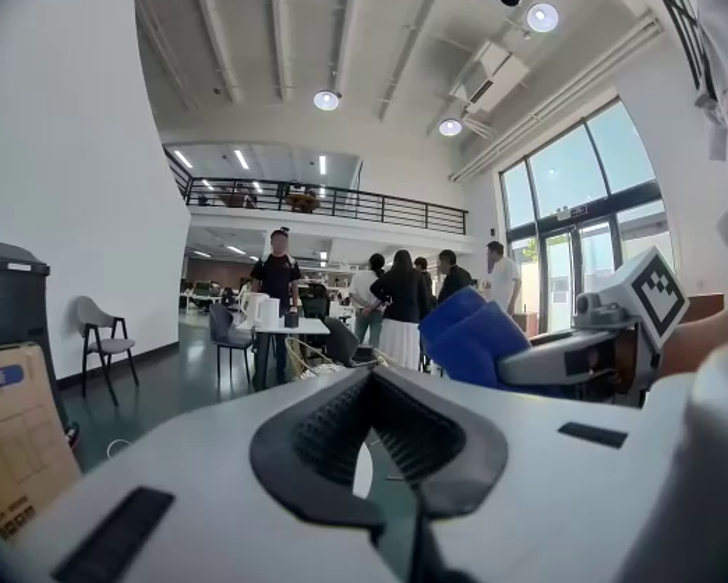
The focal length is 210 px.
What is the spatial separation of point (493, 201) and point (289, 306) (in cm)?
531.1

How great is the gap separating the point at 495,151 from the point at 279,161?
651.9 centimetres

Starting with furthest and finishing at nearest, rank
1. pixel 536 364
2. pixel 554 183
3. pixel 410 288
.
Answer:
pixel 554 183
pixel 410 288
pixel 536 364

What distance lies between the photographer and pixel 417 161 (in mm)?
5405

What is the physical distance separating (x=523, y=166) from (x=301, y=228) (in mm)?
5581

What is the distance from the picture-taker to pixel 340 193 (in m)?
5.49

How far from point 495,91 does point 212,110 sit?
285.52 inches

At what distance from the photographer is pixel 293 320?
1638mm

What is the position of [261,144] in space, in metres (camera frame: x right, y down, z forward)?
(-2.884, -4.005, 4.680)

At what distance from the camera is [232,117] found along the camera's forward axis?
4194 mm

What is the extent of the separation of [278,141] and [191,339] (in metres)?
5.21

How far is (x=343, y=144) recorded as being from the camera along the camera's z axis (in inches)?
197.16

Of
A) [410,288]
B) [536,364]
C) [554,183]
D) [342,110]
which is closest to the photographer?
[536,364]

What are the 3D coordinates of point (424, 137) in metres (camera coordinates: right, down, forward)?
(1.850, -4.671, 5.277)

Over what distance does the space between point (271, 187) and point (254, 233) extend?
55.54 inches

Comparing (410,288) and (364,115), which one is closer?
(410,288)

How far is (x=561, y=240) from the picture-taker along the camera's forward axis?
3.16 m

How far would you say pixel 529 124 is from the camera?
2877 millimetres

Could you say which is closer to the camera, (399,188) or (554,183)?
(554,183)

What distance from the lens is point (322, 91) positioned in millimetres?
3060

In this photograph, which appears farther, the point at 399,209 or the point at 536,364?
the point at 399,209

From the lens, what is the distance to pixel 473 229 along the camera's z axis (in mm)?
5359

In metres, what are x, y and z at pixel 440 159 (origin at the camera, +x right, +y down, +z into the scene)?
(2.332, -4.003, 5.470)
